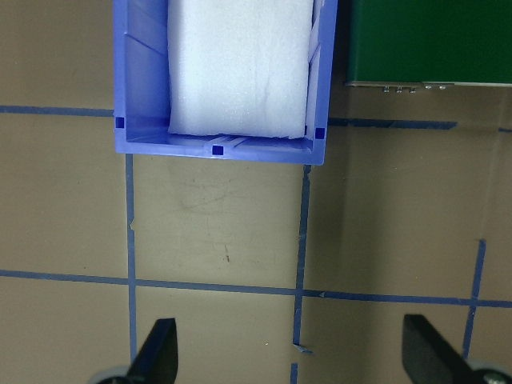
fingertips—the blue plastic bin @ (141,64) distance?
31.4cm
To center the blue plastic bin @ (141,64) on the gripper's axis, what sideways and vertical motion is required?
13.3cm to the left / 16.3cm up
